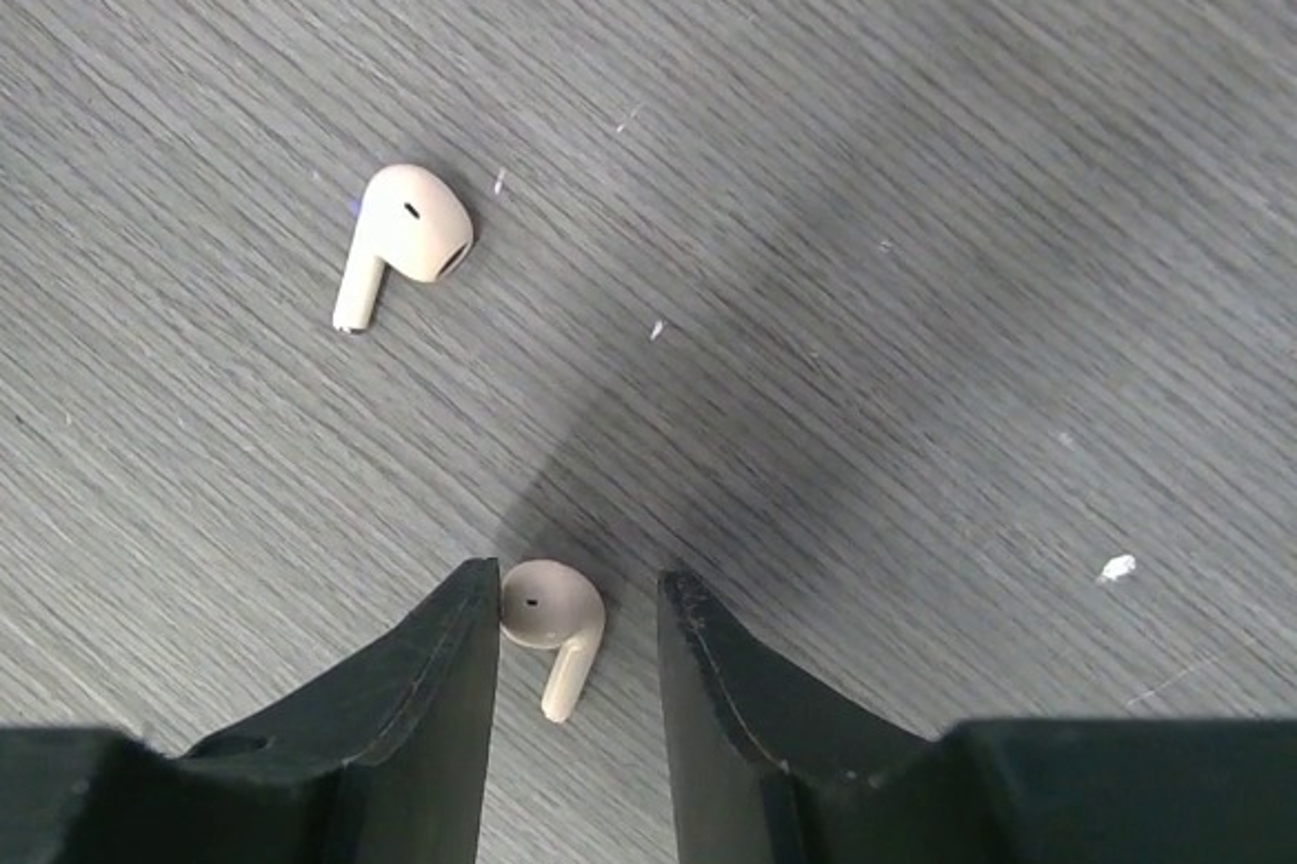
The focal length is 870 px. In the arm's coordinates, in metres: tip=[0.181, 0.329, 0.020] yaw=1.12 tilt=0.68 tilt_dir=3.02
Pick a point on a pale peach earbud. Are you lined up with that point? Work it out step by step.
Pale peach earbud: at (551, 623)
Where the gripper would land, going straight down: (573, 590)
Gap right in the image ≈ -0.003 m
Gap up in the image ≈ -0.005 m
Image right, in the arm's axes = (cos(yaw), sin(yaw)) = (cos(1.12), sin(1.12)) = (0.436, 0.900)
Image up, in the arm's axes = (-sin(yaw), cos(yaw)) = (-0.900, 0.436)
Move = gap right × image right + gap up × image up = -0.003 × (0.436, 0.900) + (-0.005) × (-0.900, 0.436) = (0.003, -0.005) m
New position = tip + move = (0.181, 0.329) + (0.003, -0.005) = (0.184, 0.324) m
Length of the move = √(0.003² + (-0.005)²) = 0.006 m
Lined up (within 0.02 m)? 0.006 < 0.02, so yes
